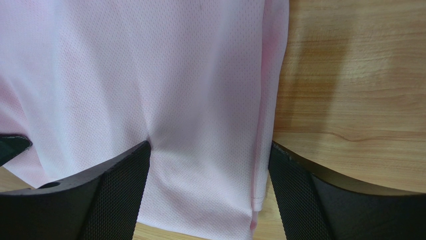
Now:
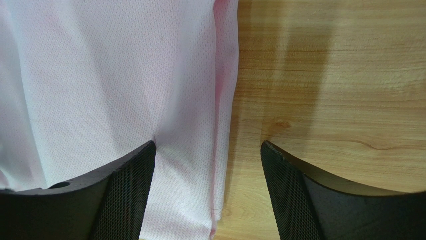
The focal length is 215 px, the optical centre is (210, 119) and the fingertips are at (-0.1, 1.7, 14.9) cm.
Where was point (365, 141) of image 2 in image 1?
[338, 133]
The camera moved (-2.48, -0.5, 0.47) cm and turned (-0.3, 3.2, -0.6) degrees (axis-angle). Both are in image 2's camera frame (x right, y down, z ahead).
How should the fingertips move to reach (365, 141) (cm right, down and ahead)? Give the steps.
Same point in image 1: (338, 133)
Lens distortion: small
Without the rotation = (338, 133) rotated by (0.3, -3.2, 0.6) degrees = (322, 133)
Parallax in x = 322 - 365 = -43 px
Pixels from centre = 322 - 210 = 112 px
Depth = (focal length × move right - pixels from centre × move ahead) / parallax = (215 × (-2.48) - 112 × 0.47) / (-43) = (-533.2 - 52.64) / (-43) = -585.84 / (-43) = 13.6 cm
Right of the camera = (x - centre x) × depth / focal length = (365 - 210) × 13.6 / 215 = 9.8 cm
Down from the camera = (y - centre y) × depth / focal length = (141 - 119) × 13.6 / 215 = 1.4 cm
From the fingertips = (right, down, depth) - fingertips = (9.8, 1.4, 13.6) - (-0.1, 1.7, 14.9) = (9.9, -0.3, -1.3) cm
Is that point where the fingertips would close? no
